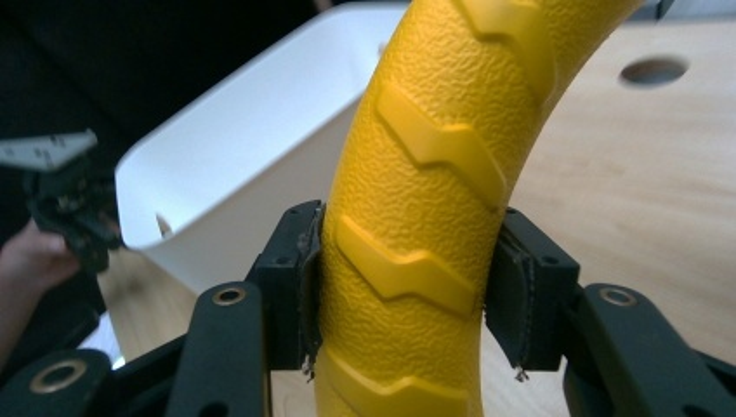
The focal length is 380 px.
pixel x=433, y=195 camera distance	7 cm
measured depth of pixel x=101, y=245	35 cm
estimated depth of pixel x=92, y=216	37 cm
z offset pixel x=54, y=96 from pixel x=365, y=242	98 cm
pixel x=354, y=77 z-depth	39 cm
viewer distance to pixel x=639, y=44	38 cm
distance between pixel x=92, y=216 and pixel x=101, y=245	3 cm
